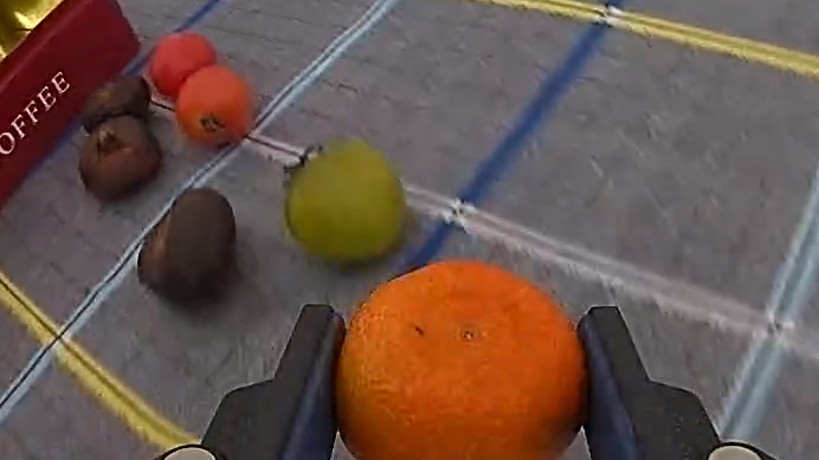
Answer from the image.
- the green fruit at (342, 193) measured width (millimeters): 36
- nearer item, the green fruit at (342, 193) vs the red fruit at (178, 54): green fruit
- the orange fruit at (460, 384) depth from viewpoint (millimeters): 94
